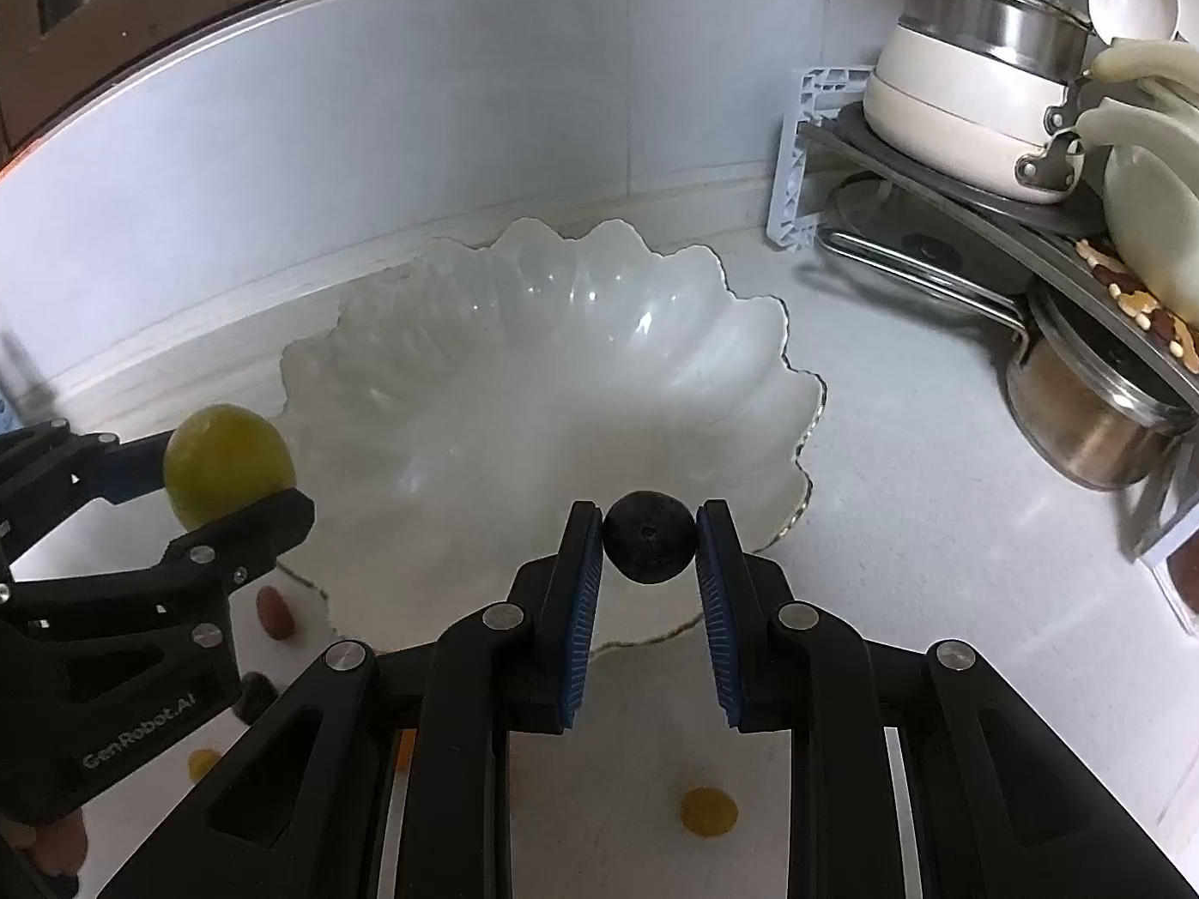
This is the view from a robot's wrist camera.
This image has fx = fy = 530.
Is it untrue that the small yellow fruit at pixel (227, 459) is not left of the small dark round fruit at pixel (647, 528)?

yes

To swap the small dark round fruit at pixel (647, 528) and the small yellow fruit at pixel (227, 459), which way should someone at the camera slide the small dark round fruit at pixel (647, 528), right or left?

left

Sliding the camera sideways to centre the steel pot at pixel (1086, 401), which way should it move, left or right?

right

